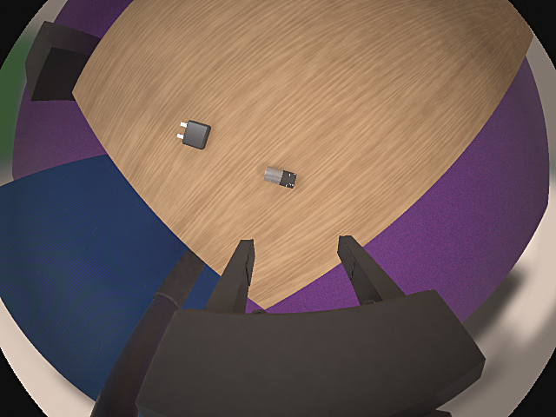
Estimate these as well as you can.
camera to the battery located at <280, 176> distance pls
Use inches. 12.0 inches.
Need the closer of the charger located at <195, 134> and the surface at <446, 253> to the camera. The charger located at <195, 134>.
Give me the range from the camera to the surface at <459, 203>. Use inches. 49.2 inches.
